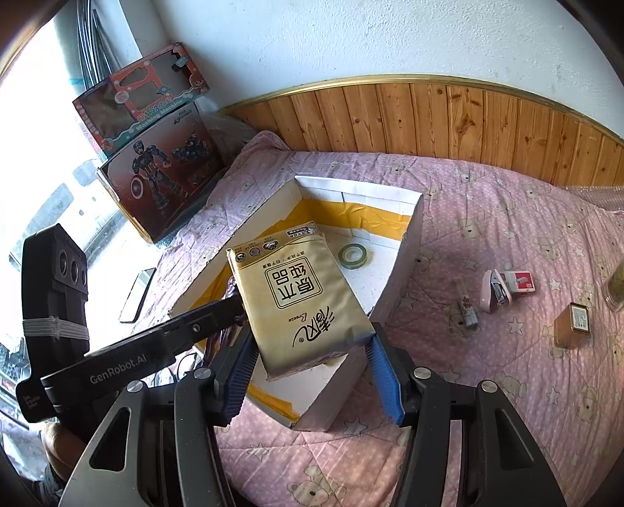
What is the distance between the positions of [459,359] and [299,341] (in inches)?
10.10

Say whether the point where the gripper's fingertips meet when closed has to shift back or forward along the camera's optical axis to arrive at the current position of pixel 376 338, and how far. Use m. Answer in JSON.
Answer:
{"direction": "back", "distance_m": 0.028}

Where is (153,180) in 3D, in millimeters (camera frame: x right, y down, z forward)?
(-522, -275, 626)

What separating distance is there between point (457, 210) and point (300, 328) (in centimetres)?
44.2

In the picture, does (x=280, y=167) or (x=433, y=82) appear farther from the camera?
(x=280, y=167)

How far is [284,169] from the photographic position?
2.298 ft

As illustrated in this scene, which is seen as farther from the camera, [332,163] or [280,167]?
[280,167]

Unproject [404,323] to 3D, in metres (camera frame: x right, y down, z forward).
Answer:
(0.125, 0.081, 0.303)

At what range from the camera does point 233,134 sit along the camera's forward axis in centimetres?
76.9

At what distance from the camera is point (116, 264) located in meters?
0.691

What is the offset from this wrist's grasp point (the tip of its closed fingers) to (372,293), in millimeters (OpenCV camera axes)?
(88, 7, 219)

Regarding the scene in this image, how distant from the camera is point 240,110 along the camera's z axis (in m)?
0.724

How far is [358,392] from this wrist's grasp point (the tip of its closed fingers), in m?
0.189

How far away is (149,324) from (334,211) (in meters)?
0.468

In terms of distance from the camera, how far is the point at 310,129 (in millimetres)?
675

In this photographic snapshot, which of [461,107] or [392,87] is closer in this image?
[461,107]

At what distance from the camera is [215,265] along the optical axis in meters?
0.316

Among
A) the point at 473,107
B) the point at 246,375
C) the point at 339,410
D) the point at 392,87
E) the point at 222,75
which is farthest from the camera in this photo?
the point at 222,75

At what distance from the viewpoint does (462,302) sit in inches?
11.19

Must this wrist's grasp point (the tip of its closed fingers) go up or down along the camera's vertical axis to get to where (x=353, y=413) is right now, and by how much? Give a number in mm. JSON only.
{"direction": "down", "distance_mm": 143}

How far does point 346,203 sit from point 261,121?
588mm

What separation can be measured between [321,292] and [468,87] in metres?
0.591

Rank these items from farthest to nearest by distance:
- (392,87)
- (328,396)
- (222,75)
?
(222,75) > (392,87) > (328,396)

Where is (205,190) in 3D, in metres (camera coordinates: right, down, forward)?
(-0.392, -0.270, 0.791)

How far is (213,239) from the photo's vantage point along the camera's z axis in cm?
56.4

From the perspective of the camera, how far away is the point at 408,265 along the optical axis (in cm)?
28.8

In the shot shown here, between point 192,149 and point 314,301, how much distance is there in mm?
889
